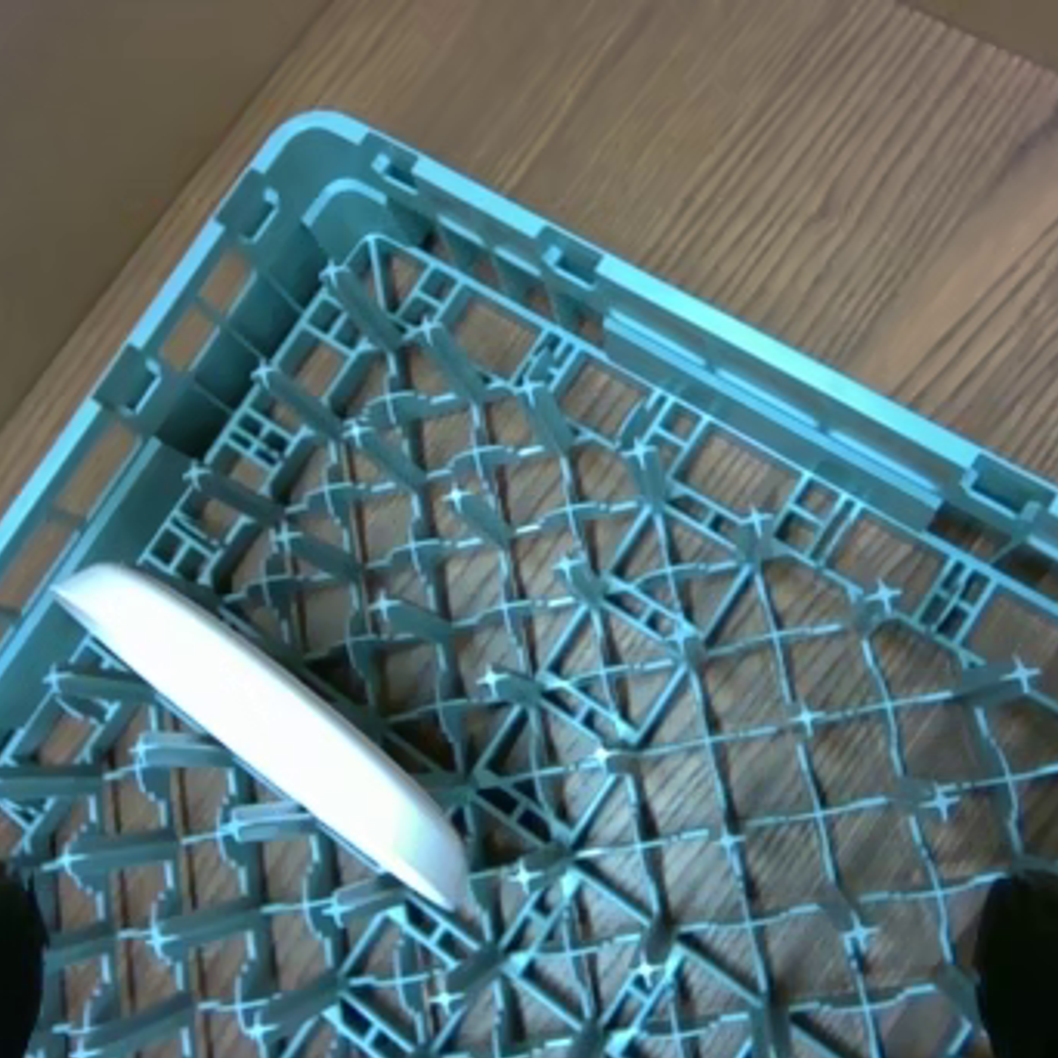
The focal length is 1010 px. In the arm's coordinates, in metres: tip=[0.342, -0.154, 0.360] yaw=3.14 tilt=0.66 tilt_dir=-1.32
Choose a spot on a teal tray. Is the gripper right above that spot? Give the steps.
Teal tray: at (787, 679)
Spot straight below the gripper: (666, 796)
Gap right in the image ≈ 0.054 m
Gap up in the image ≈ 0.051 m
Image right, in the arm's axes = (cos(yaw), sin(yaw)) = (cos(3.14), sin(3.14)) = (-1.000, 0.002)
Image up, in the arm's axes = (-sin(yaw), cos(yaw)) = (-0.002, -1.000)
Move = gap right * image right + gap up * image up = 0.054 * (-1.000, 0.002) + 0.051 * (-0.002, -1.000) = (-0.054, -0.051) m
New position = tip + move = (0.342, -0.154) + (-0.054, -0.051) = (0.288, -0.205) m
Distance to move = sqrt((-0.054)^2 + (-0.051)^2) = 0.074 m
Lined up (within 0.02 m)? 0.074 >= 0.02, so no
